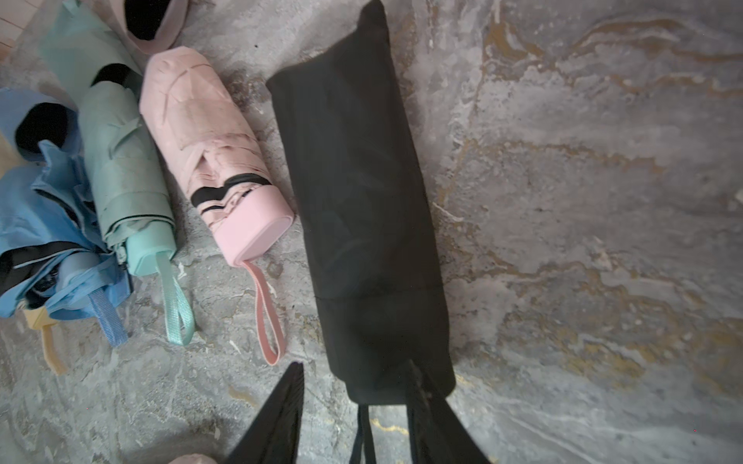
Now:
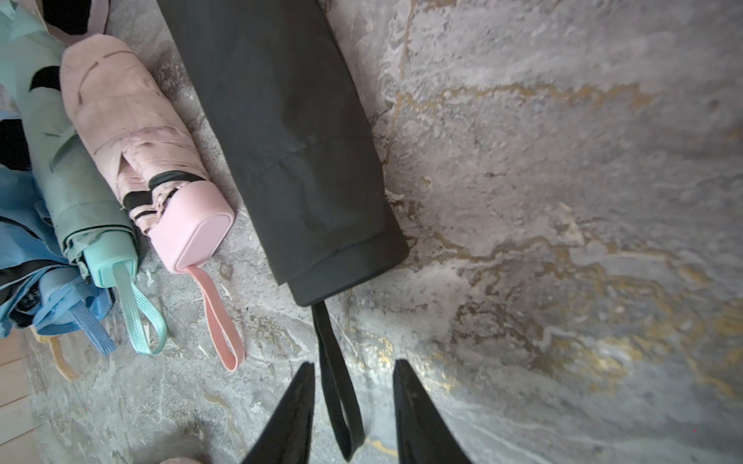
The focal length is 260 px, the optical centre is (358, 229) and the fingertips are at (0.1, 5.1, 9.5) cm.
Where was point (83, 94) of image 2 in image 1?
[171, 97]
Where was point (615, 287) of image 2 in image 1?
[635, 305]
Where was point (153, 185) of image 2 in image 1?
[230, 183]
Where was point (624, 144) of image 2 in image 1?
[643, 198]
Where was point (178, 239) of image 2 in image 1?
[246, 235]
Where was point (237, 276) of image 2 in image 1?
[286, 275]
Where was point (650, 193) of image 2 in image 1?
[662, 236]
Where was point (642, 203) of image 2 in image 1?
[656, 242]
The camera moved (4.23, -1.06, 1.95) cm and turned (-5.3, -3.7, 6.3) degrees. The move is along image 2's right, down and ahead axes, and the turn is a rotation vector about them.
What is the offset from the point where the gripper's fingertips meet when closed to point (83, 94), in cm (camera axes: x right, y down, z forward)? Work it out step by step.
Same point in image 1: (171, 97)
Lens distortion: small
With the camera's turn undone = (171, 97) rotated by (5.3, 3.7, -6.3) degrees = (173, 93)
Shift in x = 173 - 83 = 90 px
Pixels from centre = 173 - 358 = -185 px
Depth = (focal length · move right - pixels from centre · move ahead) / shift = (260 · 4.23 - (-185) · 1.95) / 90 = (1099.8 - (-360.75)) / 90 = 1460.55 / 90 = 16.2 cm
Right of the camera ≈ -17.2 cm
Down from the camera ≈ -7.8 cm
Offset = (right, down, depth) - fingertips = (-17.2, -7.8, 16.2) - (0.1, 5.1, 9.5) = (-17.3, -12.9, 6.7) cm
Would closing now pinch that exact spot? no
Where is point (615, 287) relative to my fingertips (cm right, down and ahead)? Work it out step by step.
Same point in image 1: (635, 305)
Lens distortion: small
With the camera's turn undone = (635, 305) rotated by (5.3, 3.7, -6.3) degrees = (674, 251)
Shift in x = 674 - 615 = 59 px
Pixels from centre = 674 - 358 = 316 px
Depth = (focal length · move right - pixels from centre · move ahead) / shift = (260 · 4.23 - 316 · 1.95) / 59 = (1099.8 - 616.2) / 59 = 483.6 / 59 = 8.2 cm
Right of the camera ≈ 8.2 cm
Down from the camera ≈ 1.7 cm
Offset = (right, down, depth) - fingertips = (8.2, 1.7, 8.2) - (0.1, 5.1, 9.5) = (8.1, -3.4, -1.3) cm
Would closing now pinch that exact spot? no
